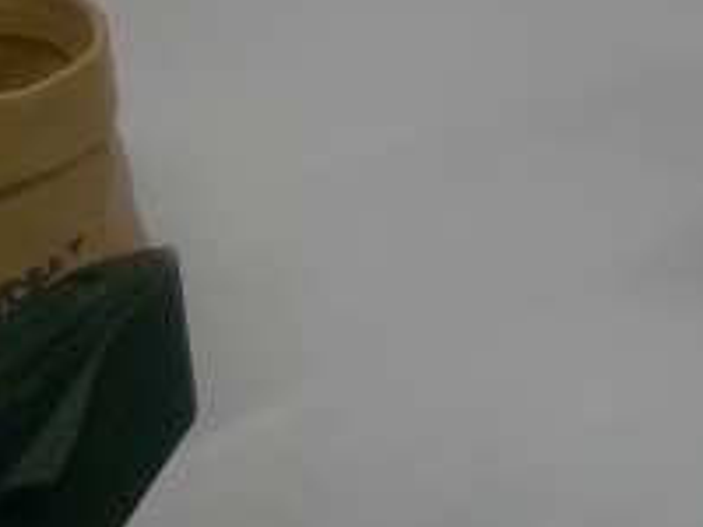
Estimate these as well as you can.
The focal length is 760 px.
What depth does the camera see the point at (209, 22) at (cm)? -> Roughly 34.5 cm
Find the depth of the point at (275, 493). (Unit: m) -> Roughly 0.171 m
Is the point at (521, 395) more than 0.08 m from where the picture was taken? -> Yes
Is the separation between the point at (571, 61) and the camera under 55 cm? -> Yes
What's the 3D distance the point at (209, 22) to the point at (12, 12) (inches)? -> Roughly 6.3 in
